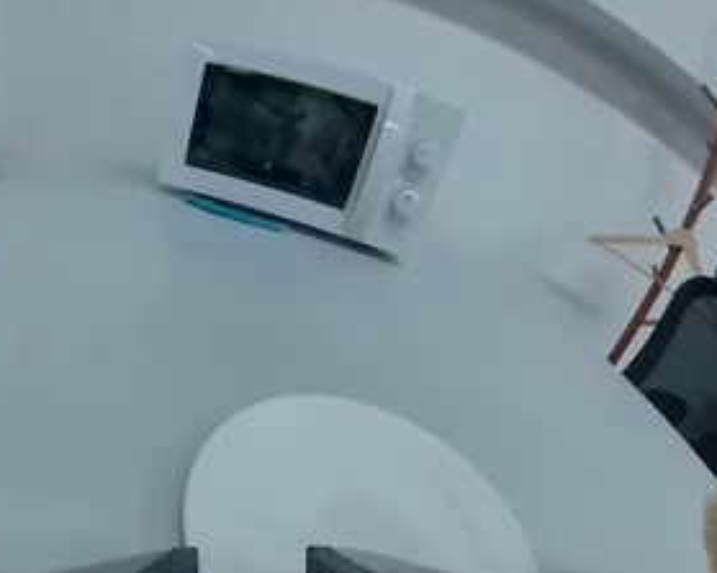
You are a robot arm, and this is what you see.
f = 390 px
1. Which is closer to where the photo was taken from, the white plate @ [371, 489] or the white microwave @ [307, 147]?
Should be the white plate.
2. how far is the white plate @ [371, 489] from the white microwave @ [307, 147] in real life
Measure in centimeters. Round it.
Roughly 53 centimeters in a straight line.
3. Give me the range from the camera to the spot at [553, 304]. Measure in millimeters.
1216 millimeters or so.
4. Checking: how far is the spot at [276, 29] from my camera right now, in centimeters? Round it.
The camera is 94 centimeters from the spot at [276, 29].
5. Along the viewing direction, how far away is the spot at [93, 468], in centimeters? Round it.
11 centimeters, roughly.
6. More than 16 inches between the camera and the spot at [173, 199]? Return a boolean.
True
